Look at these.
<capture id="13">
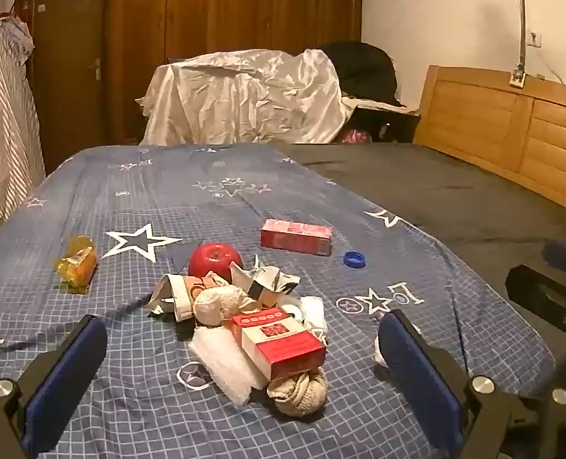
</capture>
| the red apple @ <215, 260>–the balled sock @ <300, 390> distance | 218 millimetres |
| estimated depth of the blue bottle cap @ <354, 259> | 547 millimetres |
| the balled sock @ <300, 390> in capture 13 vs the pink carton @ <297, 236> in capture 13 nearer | the balled sock |
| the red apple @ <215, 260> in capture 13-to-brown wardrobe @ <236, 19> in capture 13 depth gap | 1429 millimetres |
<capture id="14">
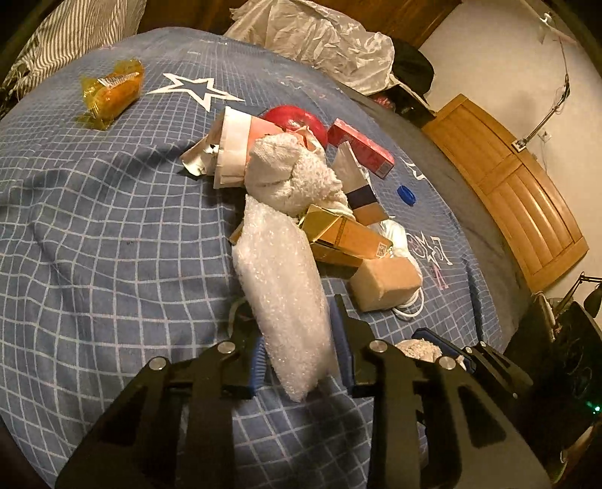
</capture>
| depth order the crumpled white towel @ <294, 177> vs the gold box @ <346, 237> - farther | the gold box |
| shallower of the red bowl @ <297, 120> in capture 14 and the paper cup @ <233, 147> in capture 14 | the paper cup |
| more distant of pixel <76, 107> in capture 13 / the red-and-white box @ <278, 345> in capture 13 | pixel <76, 107> in capture 13 |
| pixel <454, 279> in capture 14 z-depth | 298 millimetres |
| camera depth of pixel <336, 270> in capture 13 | 530 millimetres |
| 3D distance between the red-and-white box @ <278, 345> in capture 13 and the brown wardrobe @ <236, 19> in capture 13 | 2191 millimetres |
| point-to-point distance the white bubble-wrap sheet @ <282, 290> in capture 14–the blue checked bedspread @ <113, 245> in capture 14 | 94 millimetres |
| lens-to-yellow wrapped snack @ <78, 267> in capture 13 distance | 385 millimetres |
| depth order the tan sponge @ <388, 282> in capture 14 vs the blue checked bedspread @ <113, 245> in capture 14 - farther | the tan sponge |
